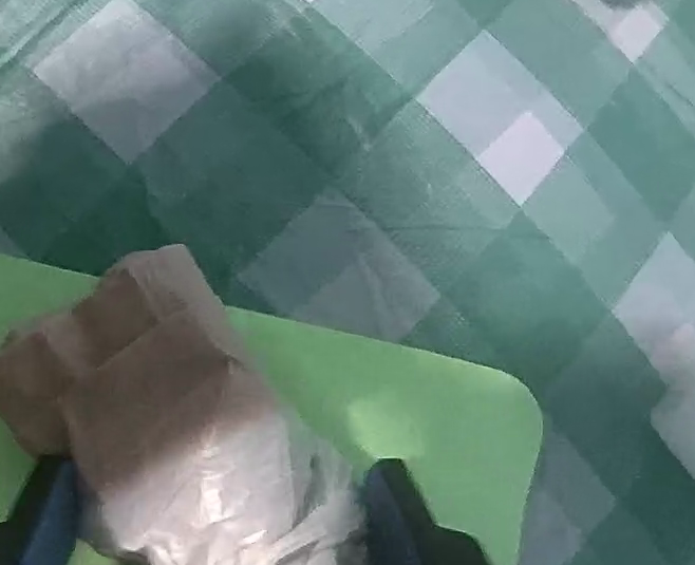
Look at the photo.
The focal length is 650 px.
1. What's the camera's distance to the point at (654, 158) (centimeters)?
16.5 cm.
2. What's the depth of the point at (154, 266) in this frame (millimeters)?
106 mm.
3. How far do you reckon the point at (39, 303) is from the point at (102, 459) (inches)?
2.0 in.
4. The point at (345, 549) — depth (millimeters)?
100 mm.
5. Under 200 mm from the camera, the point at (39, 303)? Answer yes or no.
Yes.
